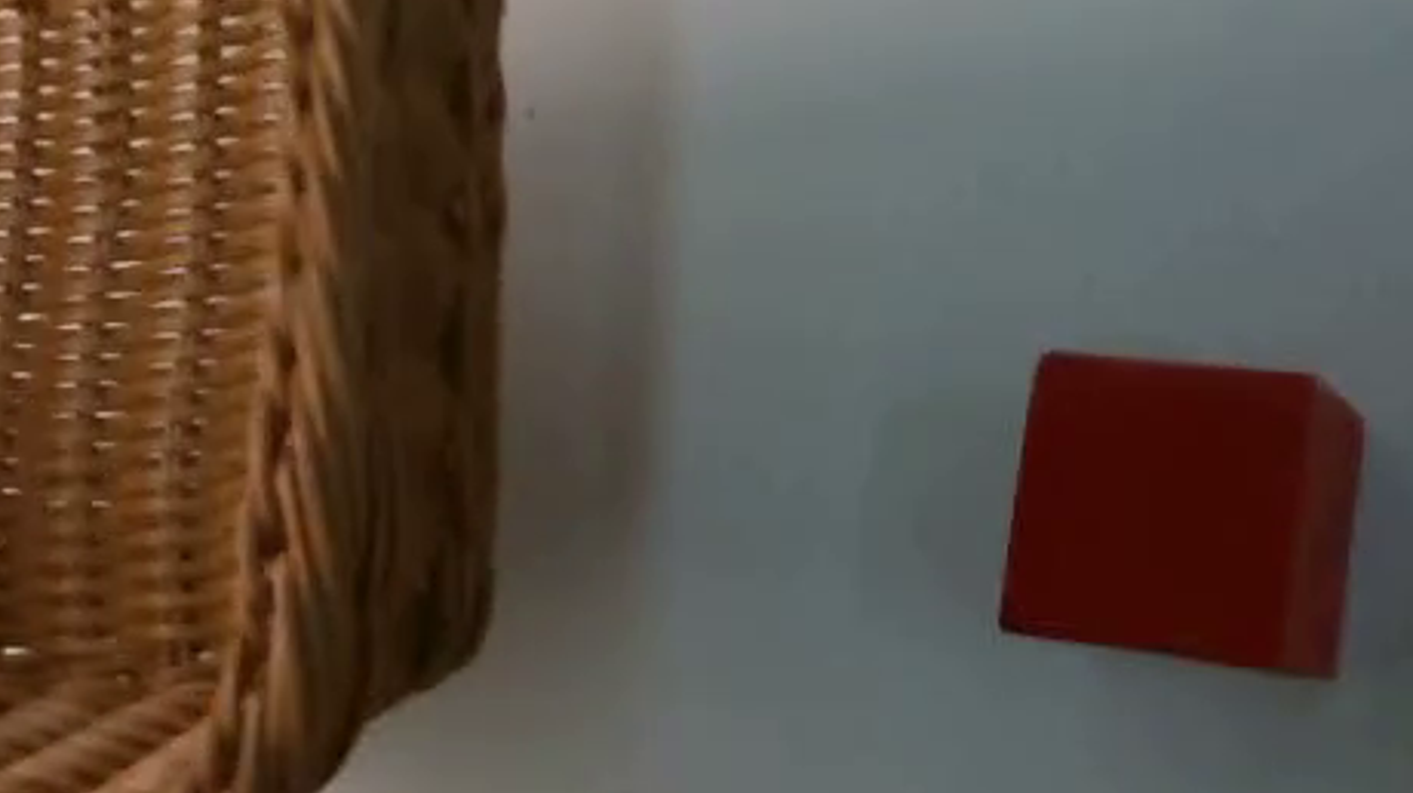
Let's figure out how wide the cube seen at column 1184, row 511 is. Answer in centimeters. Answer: 6.3
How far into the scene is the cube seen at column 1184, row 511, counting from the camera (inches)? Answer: 12.7
